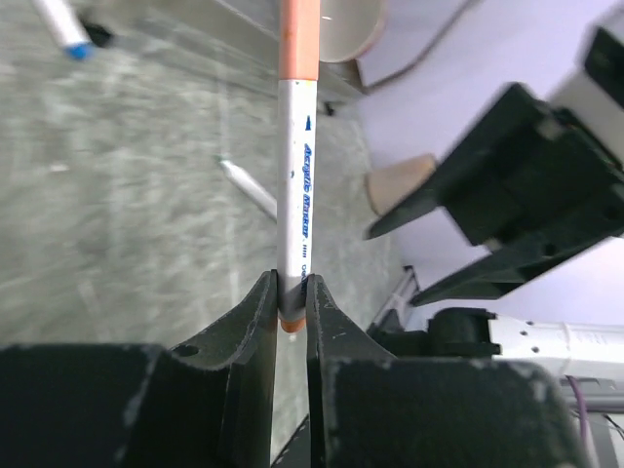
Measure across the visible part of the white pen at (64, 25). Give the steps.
Actual size ≈ 1.8 cm
Edge pixels: (51, 34), (77, 18)
Size in the image = √((77 - 51)² + (34 - 18)²) = 31 px
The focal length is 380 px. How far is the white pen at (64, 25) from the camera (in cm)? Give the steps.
Distance = focal length · actual size / size in the image = 380 · 1.8 / 31 = 22.1 cm
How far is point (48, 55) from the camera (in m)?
0.221
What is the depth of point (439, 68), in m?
0.682
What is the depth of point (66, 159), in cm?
21.7
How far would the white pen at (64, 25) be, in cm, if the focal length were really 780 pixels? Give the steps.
Distance = focal length · actual size / size in the image = 780 · 1.8 / 31 = 45.3 cm
